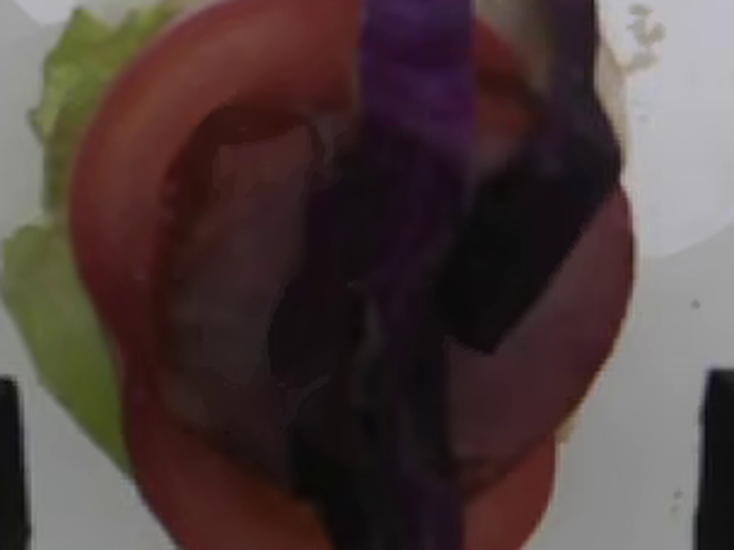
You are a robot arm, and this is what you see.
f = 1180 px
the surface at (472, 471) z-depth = 0.160 m
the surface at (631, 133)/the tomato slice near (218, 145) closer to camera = The tomato slice near (218, 145)
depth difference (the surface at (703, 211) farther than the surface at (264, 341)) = 0.041 m
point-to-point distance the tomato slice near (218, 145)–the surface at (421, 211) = 0.030 m
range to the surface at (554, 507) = 0.206 m
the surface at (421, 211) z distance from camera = 0.129 m
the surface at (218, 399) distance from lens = 0.153 m
